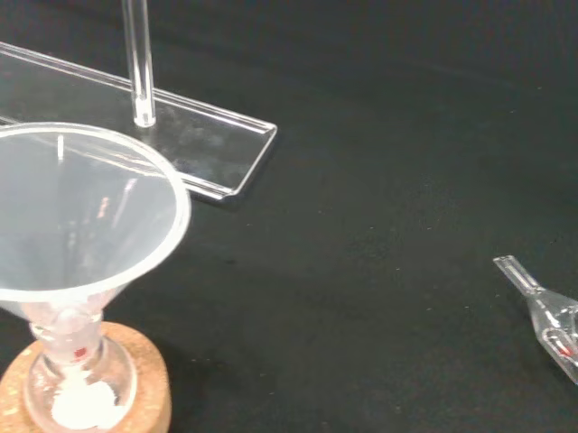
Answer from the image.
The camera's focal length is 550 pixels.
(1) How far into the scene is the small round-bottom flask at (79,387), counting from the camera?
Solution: Roughly 25 centimeters.
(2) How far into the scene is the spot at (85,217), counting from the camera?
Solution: Roughly 22 centimeters.
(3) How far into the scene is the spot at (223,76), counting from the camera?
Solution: Roughly 53 centimeters.
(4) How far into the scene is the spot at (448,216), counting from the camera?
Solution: Roughly 43 centimeters.
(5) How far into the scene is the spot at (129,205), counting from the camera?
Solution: Roughly 22 centimeters.
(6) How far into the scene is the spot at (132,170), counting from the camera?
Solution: Roughly 22 centimeters.
